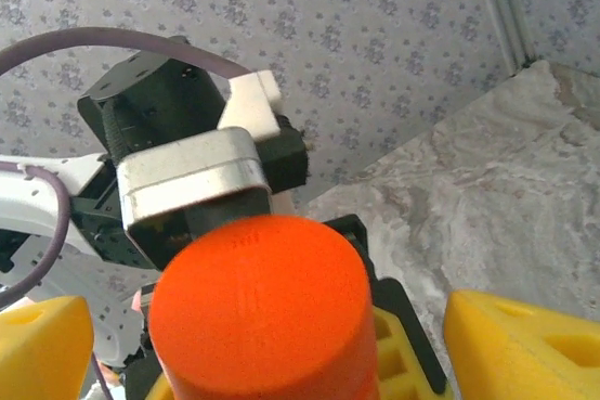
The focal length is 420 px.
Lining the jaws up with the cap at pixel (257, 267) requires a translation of 0.002 meters to the left and 0.008 meters up.
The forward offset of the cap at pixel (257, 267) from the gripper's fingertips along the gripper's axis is 0.006 meters.
